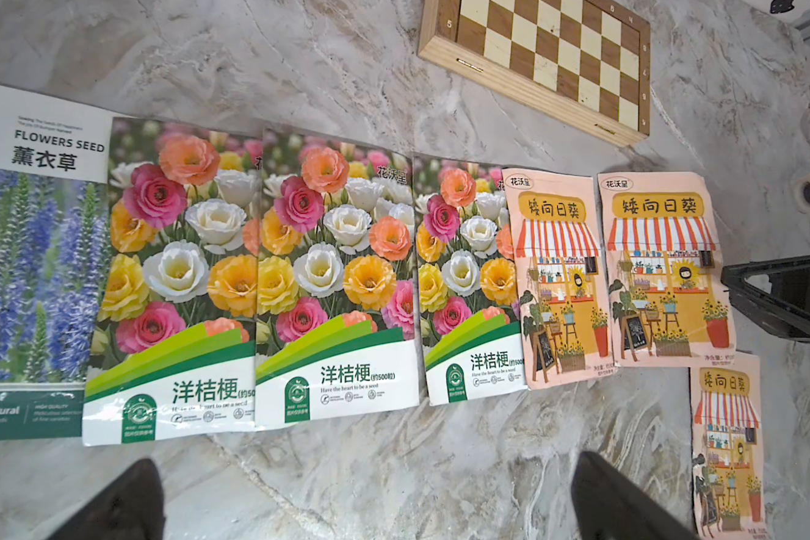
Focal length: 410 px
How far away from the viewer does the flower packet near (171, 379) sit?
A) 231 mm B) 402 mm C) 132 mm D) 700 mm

A

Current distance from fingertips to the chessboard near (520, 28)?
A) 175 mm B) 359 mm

B

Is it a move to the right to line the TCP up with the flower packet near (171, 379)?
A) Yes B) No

B

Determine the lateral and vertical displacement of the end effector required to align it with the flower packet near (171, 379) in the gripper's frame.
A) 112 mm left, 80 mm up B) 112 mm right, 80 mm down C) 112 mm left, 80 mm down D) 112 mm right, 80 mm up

C

